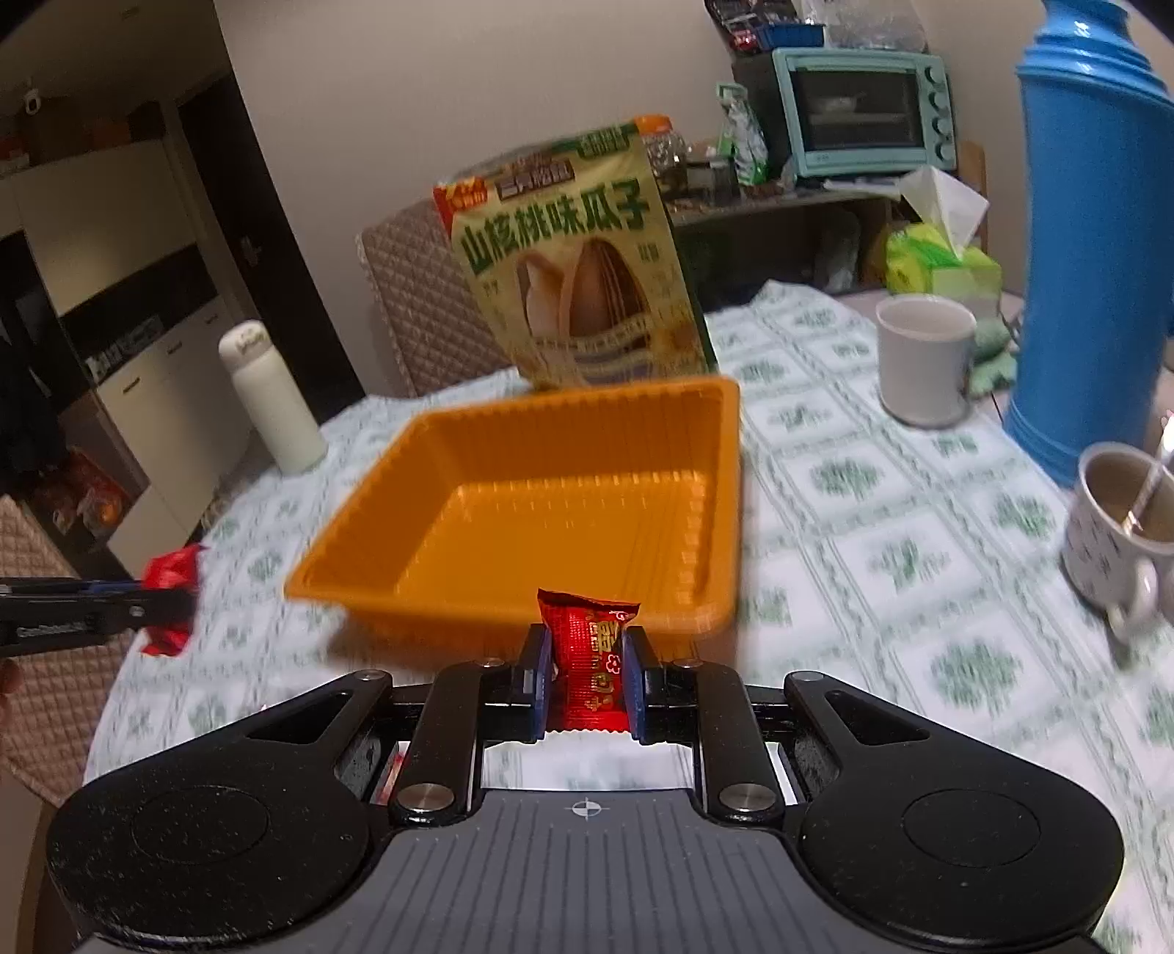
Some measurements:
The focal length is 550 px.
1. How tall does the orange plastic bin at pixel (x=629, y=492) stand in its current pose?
It stands 2.6 inches high.
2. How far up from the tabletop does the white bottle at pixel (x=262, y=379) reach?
I'd say 7.0 inches.
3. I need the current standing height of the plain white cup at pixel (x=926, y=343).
It's 3.3 inches tall.
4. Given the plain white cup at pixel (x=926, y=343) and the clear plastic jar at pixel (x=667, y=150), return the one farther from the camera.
The farther one is the clear plastic jar.
